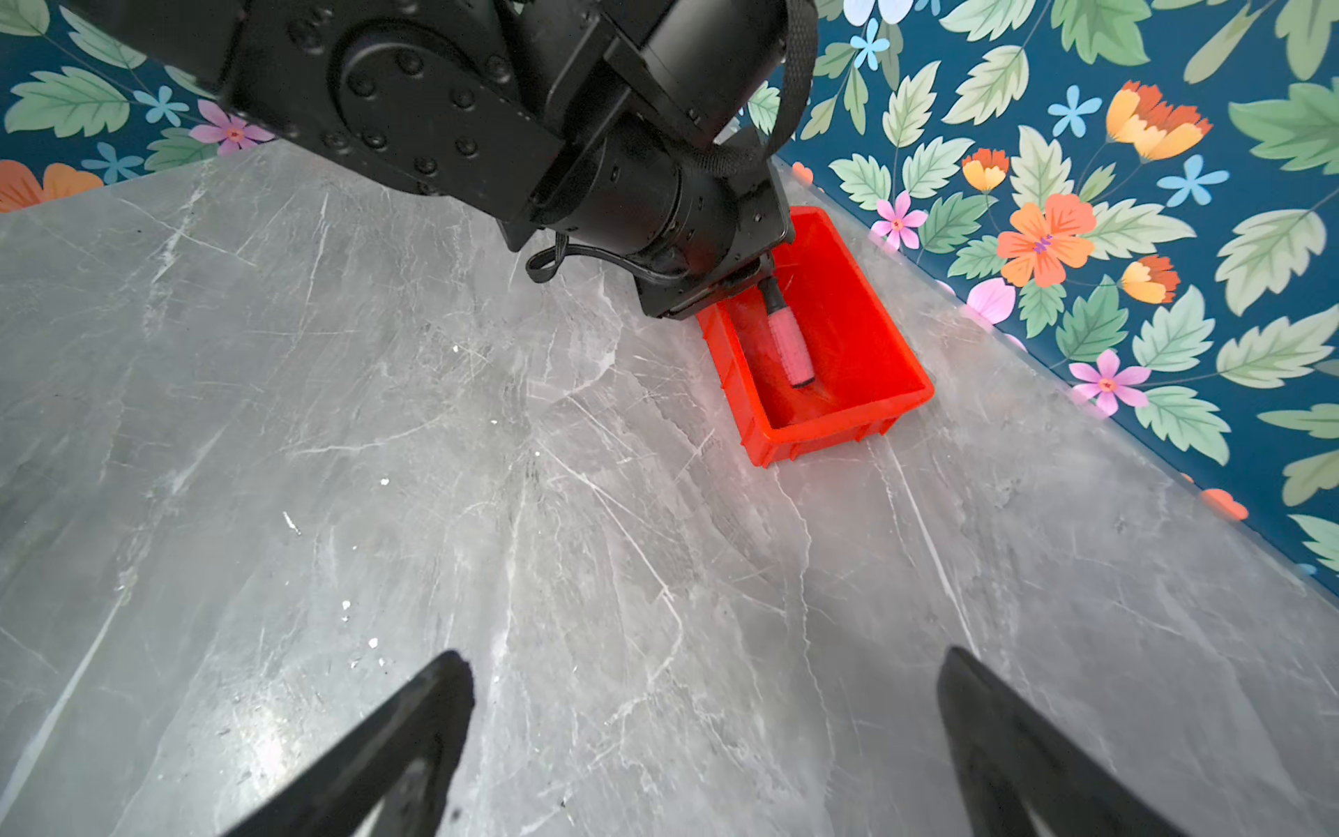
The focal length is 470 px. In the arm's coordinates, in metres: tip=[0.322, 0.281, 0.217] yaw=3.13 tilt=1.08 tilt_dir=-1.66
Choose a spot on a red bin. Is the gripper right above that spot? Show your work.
Red bin: at (872, 381)
Spot straight below the gripper: (630, 731)
Gap right in the image: about 0.176 m
Gap up in the image: about 0.223 m
Image right, in the arm's axes = (cos(yaw), sin(yaw)) = (cos(3.13), sin(3.13)) = (-1.000, 0.012)
Image up, in the arm's axes = (-sin(yaw), cos(yaw)) = (-0.012, -1.000)
Move = gap right * image right + gap up * image up = 0.176 * (-1.000, 0.012) + 0.223 * (-0.012, -1.000) = (-0.179, -0.221) m
New position = tip + move = (0.322, 0.281) + (-0.179, -0.221) = (0.143, 0.060) m
Distance to move = sqrt((-0.179)^2 + (-0.221)^2) = 0.284 m
Lined up (within 0.02 m)? 0.284 >= 0.02, so no
